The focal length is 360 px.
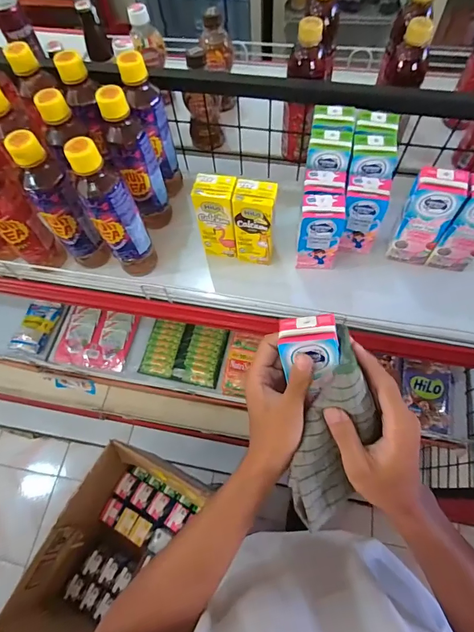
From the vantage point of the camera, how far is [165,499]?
0.835 m

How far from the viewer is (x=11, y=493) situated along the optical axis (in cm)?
140.7

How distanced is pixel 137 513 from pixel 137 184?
0.723m

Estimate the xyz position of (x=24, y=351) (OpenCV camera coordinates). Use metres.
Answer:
(-0.460, 0.078, 0.799)

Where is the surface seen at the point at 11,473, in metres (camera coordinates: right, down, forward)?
(-0.864, 0.608, 1.419)

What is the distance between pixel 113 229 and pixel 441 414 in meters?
0.665

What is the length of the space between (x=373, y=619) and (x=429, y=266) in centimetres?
41.5

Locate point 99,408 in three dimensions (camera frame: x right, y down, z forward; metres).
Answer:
(-0.412, 0.278, 1.103)

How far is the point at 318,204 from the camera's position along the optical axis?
43.0cm

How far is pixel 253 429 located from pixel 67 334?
61.2cm

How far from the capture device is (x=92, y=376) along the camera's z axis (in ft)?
2.583

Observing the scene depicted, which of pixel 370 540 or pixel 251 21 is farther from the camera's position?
pixel 251 21

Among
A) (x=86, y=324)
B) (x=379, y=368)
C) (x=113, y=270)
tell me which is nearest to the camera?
(x=379, y=368)

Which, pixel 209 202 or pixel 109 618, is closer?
pixel 109 618

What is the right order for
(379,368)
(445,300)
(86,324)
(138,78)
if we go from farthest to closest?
(86,324)
(445,300)
(138,78)
(379,368)

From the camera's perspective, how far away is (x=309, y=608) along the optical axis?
1.171 feet

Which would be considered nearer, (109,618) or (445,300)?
(109,618)

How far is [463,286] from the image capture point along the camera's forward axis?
0.496 m

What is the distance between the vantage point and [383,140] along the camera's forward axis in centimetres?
42.5

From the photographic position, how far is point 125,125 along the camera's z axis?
1.407 feet

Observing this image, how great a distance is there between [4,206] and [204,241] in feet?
0.800

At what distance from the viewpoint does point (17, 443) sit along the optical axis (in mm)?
1633

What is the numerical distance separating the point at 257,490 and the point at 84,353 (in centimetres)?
57.7
